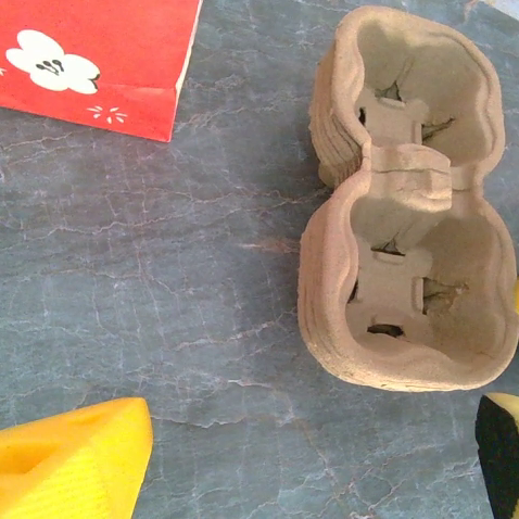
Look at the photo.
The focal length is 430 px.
[request] Which horizontal direction in the frame leads the brown pulp cup carrier at pixel (408,271) to the red bag at pixel (97,62)?
(A) right
(B) left
[reply] (B)
[request] Looking at the frame, which way is the brown pulp cup carrier at pixel (408,271) from the red bag at pixel (97,62), up or down?
(A) down
(B) up
[reply] (A)
